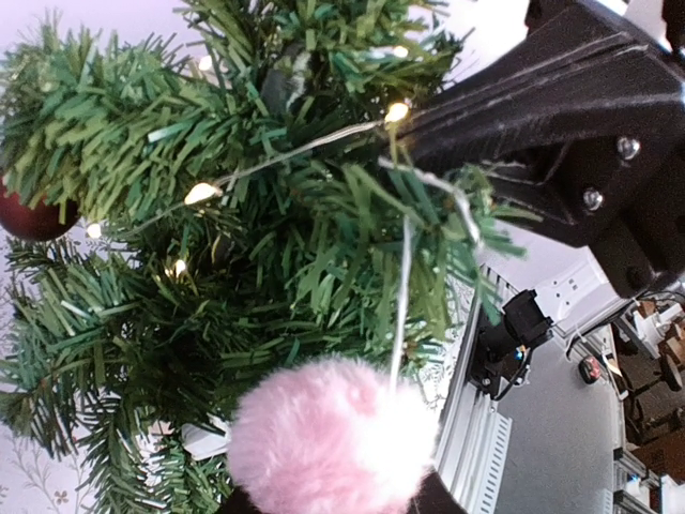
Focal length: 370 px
What's the as-the-crow-flies distance from the surface at (368, 434) to the surface at (445, 364)?

The Euclidean distance from the surface at (368, 434) to the surface at (445, 364) measures 51.1 centimeters.

Guess how far the surface at (635, 429) is from the lens.

From the lens, the surface at (635, 429) is about 202.8 centimeters away.

What depth does the camera see the surface at (368, 434) at?

The range from the camera to the surface at (368, 434) is 6.0 centimeters.

Let me know whether the surface at (432, 92) is farther from the camera than 4 centimeters. Return a boolean.

true

the depth at the surface at (300, 25)?

In this image, the depth of the surface at (300, 25) is roughly 8.2 centimeters.

The surface at (432, 92) and the surface at (635, 429): distance?

Measured in 3D, the distance from the surface at (432, 92) to the surface at (635, 429) is 339.4 centimeters.

How far away does the surface at (445, 364) sit from the point where this was shot?

From the lens, the surface at (445, 364) is about 52.6 centimeters away.

Where along the depth axis is the surface at (156, 145), counting from the camera?

From the lens, the surface at (156, 145) is about 8.7 centimeters away.

